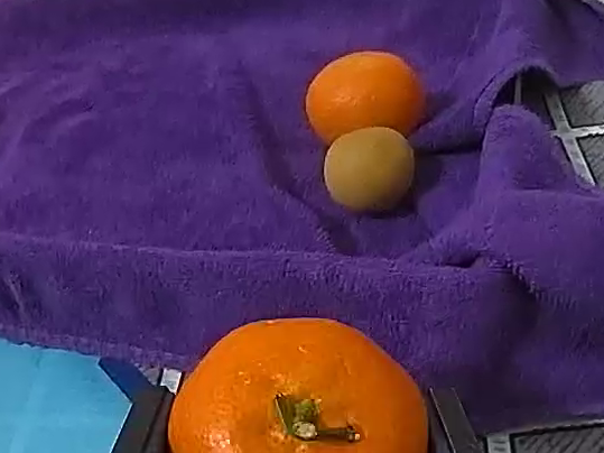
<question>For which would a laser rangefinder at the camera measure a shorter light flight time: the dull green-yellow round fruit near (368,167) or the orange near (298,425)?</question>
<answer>the orange</answer>
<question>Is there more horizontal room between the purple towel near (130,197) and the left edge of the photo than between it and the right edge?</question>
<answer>no</answer>
